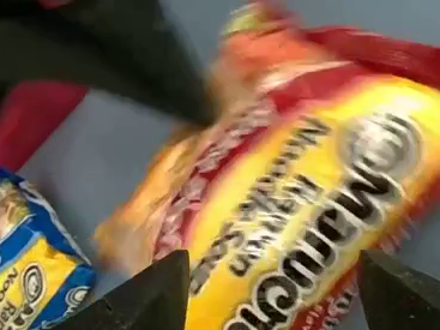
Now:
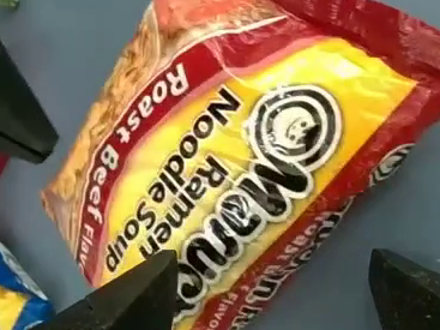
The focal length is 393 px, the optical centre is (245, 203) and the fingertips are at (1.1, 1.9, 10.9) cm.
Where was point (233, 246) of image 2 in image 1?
[328, 257]
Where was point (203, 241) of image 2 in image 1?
[299, 253]
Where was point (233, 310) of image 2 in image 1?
[318, 322]
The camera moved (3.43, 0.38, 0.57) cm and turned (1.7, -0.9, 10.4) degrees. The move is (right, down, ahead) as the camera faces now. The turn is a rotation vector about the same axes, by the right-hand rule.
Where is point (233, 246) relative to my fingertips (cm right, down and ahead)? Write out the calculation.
Same point in image 1: (328, 257)
Lens distortion: small
With the camera's turn undone = (328, 257) rotated by (-1.7, 0.9, -10.4) degrees = (344, 252)
Disparity in x = 344 - 233 = 111 px
Pixels from centre = 344 - 245 = 99 px
Depth = (focal length · move right - pixels from centre · move ahead) / disparity = (393 · 3.43 - 99 · 0.57) / 111 = (1347.99 - 56.43) / 111 = 1291.56 / 111 = 11.6 cm
Right of the camera = (x - centre x) · depth / focal length = (233 - 245) · 11.6 / 393 = -0.4 cm
Down from the camera = (y - centre y) · depth / focal length = (246 - 203) · 11.6 / 393 = 1.3 cm
Offset = (right, down, depth) - fingertips = (-0.4, 1.3, 11.6) - (1.1, 1.9, 10.9) = (-1.5, -0.6, 0.7) cm
Between the fingers? maybe
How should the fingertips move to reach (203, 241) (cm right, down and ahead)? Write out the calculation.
Same point in image 1: (299, 253)
Lens distortion: small
With the camera's turn undone = (299, 253) rotated by (-1.7, 0.9, -10.4) degrees = (315, 254)
Disparity in x = 315 - 203 = 112 px
Pixels from centre = 315 - 245 = 70 px
Depth = (focal length · move right - pixels from centre · move ahead) / disparity = (393 · 3.43 - 70 · 0.57) / 112 = (1347.99 - 39.9) / 112 = 1308.09 / 112 = 11.7 cm
Right of the camera = (x - centre x) · depth / focal length = (203 - 245) · 11.7 / 393 = -1.3 cm
Down from the camera = (y - centre y) · depth / focal length = (241 - 203) · 11.7 / 393 = 1.1 cm
Offset = (right, down, depth) - fingertips = (-1.3, 1.1, 11.7) - (1.1, 1.9, 10.9) = (-2.4, -0.8, 0.8) cm
Between the fingers? maybe
